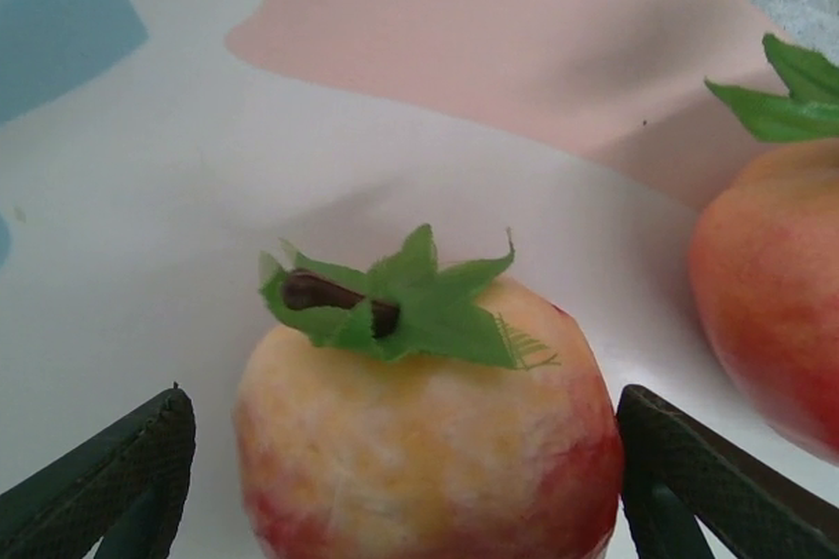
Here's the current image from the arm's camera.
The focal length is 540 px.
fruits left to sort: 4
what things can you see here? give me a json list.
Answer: ["red and yellow artificial fruit", "red and orange artificial fruit", "gripper fingers", "surface with pastel patches"]
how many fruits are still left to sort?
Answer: there are 4 fruits left to sort.
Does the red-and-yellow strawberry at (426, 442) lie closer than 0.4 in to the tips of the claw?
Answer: No
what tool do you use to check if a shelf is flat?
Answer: a spirit level
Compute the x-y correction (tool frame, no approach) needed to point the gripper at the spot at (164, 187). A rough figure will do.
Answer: Move 2 in to the left and 1 in up to align with the spot at (164, 187).
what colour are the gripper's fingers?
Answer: the gripper's fingers are black.
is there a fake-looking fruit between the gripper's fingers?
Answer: yes, there's one between the two fingers.
